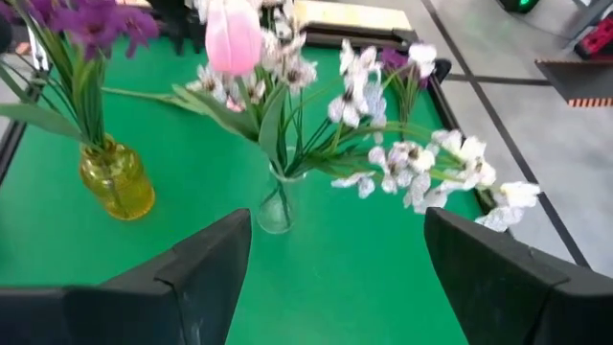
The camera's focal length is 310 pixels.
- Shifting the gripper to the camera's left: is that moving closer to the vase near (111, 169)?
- yes
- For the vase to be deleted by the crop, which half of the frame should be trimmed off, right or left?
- left
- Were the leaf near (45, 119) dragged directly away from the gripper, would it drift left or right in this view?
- left
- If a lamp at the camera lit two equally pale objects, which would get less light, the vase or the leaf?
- the vase
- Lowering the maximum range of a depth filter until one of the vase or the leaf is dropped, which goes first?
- the vase
